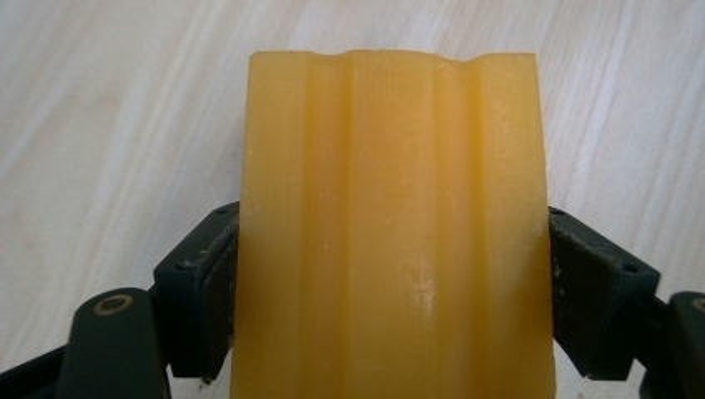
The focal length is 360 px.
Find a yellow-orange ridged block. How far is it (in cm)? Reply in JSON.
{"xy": [391, 231], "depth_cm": 7.8}
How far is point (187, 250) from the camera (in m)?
0.072
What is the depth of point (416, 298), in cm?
7.7
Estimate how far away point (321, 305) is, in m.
0.077
